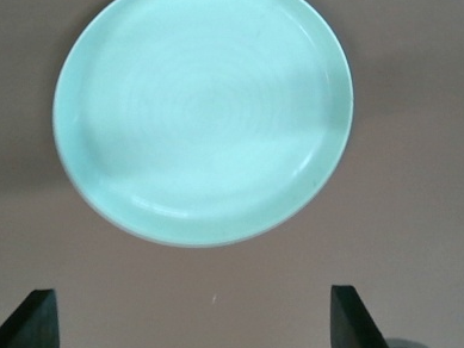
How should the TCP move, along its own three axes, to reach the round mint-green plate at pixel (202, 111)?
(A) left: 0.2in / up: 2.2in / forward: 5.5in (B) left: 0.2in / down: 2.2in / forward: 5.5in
(A) left: 0.2in / up: 2.2in / forward: 5.5in
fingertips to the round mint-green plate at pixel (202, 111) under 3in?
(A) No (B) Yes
(A) No
